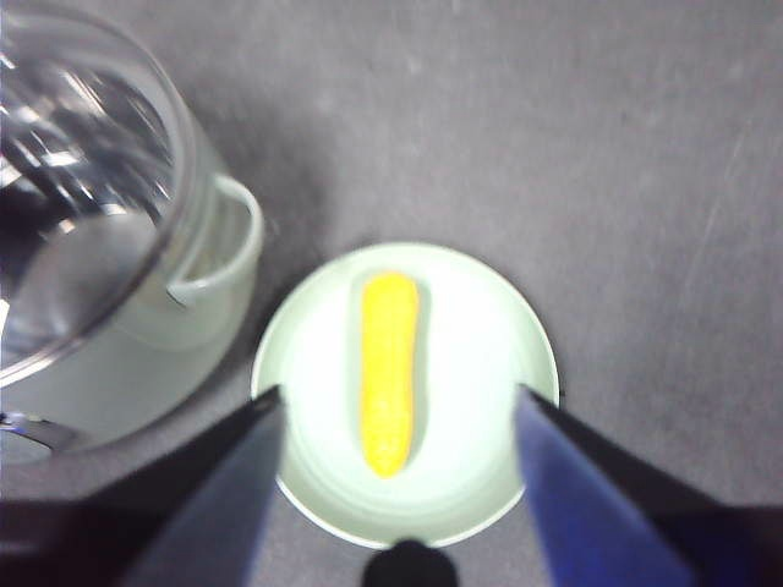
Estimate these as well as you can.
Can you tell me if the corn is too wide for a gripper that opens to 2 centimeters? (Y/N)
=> Y
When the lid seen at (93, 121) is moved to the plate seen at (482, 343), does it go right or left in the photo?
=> right
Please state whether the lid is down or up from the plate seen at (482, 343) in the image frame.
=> up
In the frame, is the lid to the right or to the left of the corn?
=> left
